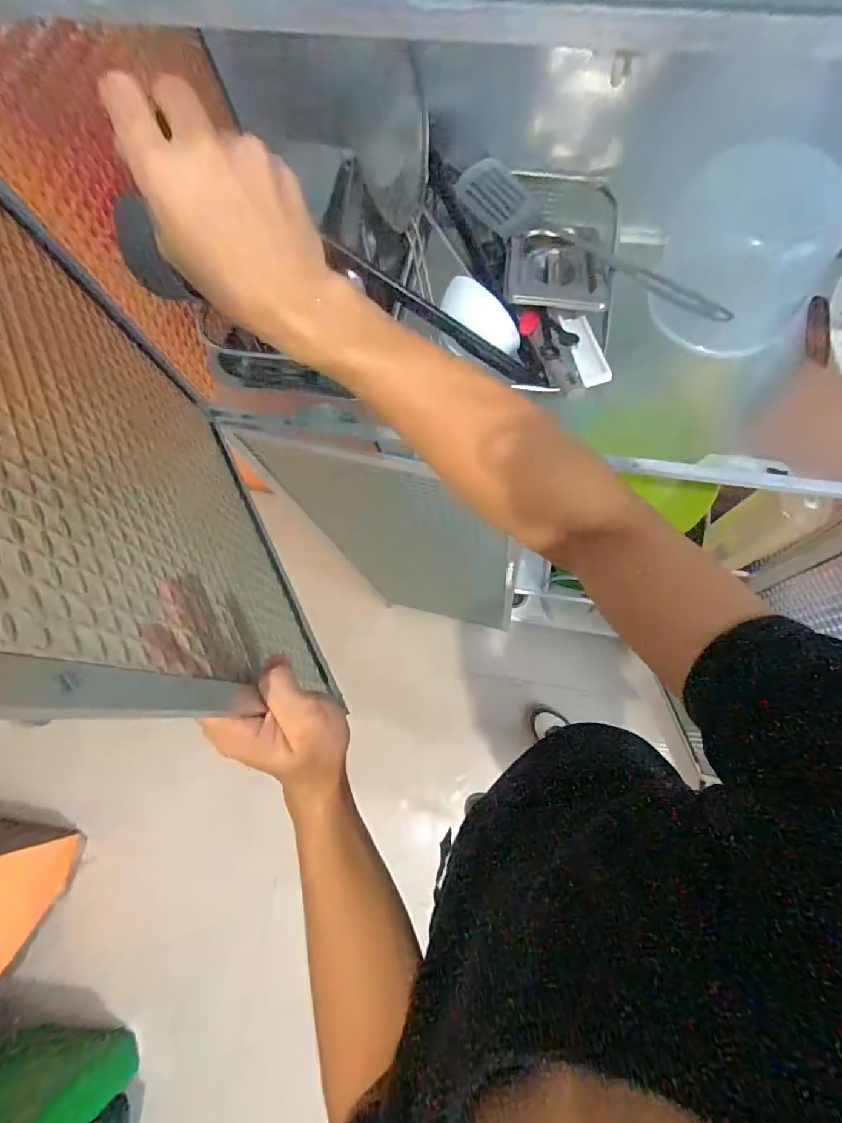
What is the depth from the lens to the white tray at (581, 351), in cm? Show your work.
Edges: (573, 317), (599, 385)
Real span across the line of sight ≈ 7.2 cm
Apparent span = √((599 - 573)² + (385 - 317)²) = 73 px
Focal length ≈ 480 px
Depth = focal length · real span / apparent span = 480 · 7.2 / 73 = 47.3 cm
